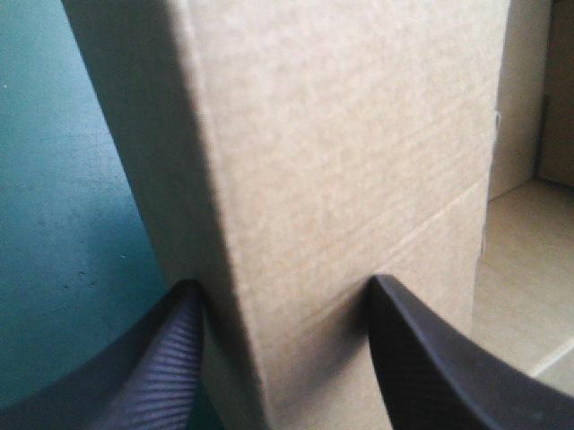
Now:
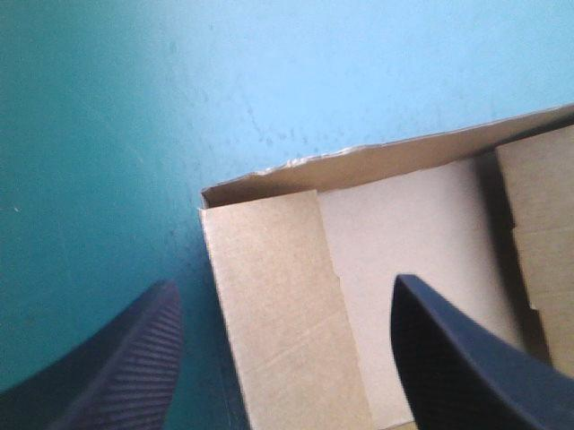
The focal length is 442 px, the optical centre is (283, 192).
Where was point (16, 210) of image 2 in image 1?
[13, 85]
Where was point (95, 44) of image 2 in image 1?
out of view
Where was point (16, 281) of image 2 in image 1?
[0, 151]
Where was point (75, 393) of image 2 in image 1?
on the gripper
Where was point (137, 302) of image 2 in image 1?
on the gripper
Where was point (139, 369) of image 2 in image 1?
on the gripper
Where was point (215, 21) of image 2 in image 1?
out of view
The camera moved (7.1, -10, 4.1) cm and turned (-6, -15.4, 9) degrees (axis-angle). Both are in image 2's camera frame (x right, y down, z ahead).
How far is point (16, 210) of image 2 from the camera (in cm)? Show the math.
Same point in image 1: (13, 85)
Lens distortion: small
Without the rotation = (13, 85) rotated by (6, 15.4, -9) degrees = (136, 82)
Parallax in y = 82 - 210 = -128 px
Pixels from centre = 82 - 192 = -110 px
Depth = (focal length × move down - pixels from centre × move ahead) / parallax = (442 × (-10) - (-110) × 4.1) / (-128) = (-4420 - (-451)) / (-128) = -3969 / (-128) = 31.0 cm
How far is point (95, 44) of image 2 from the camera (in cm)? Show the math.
Same point in image 1: out of view, so can't triangulate
Depth by eye ≈ 33.4 cm
